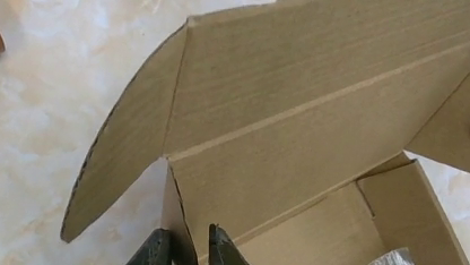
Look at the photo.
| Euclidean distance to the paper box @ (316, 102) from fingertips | 6.7 cm |
